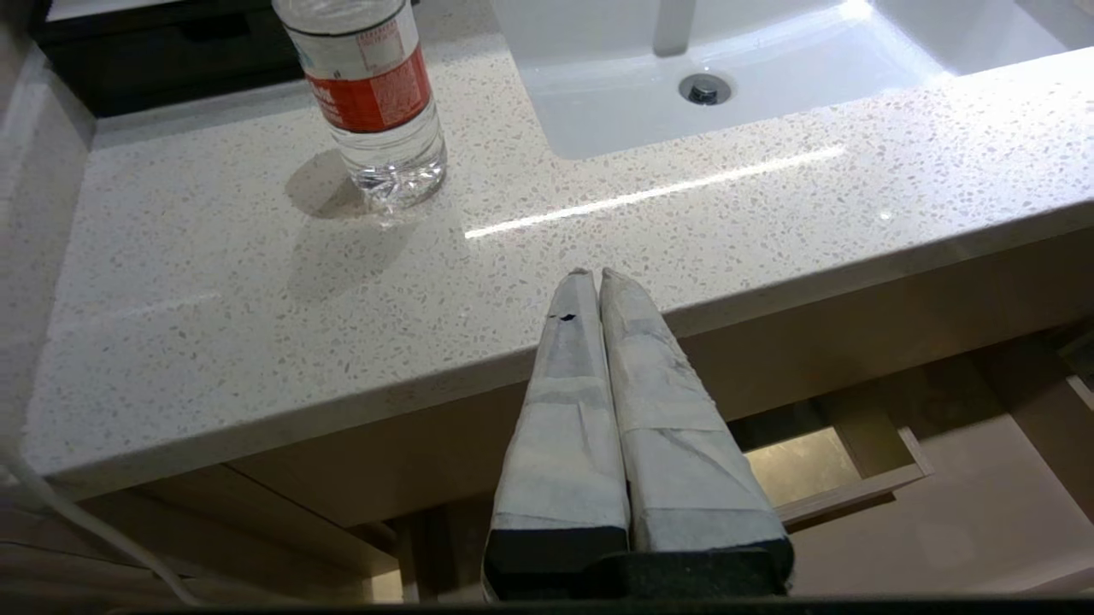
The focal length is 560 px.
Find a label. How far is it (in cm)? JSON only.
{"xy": [362, 65], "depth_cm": 27.6}
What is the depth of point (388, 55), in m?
0.279
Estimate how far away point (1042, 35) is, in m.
0.515
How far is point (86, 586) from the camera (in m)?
0.359
